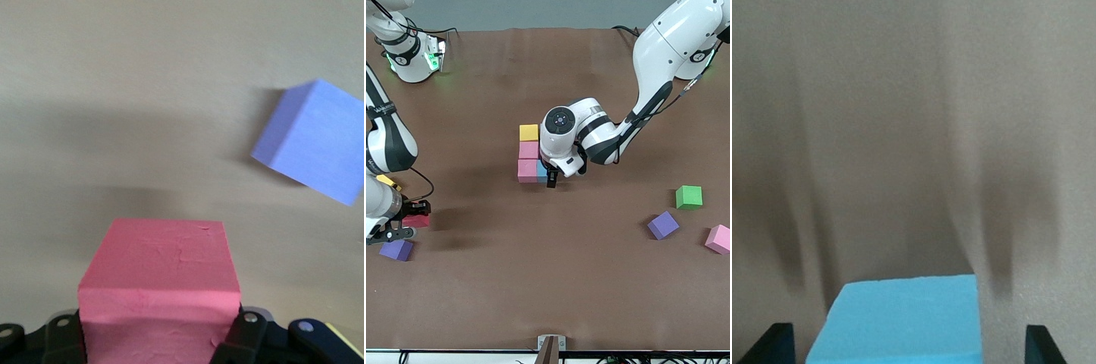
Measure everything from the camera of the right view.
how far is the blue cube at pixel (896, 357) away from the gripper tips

Approximately 4.9 centimetres.

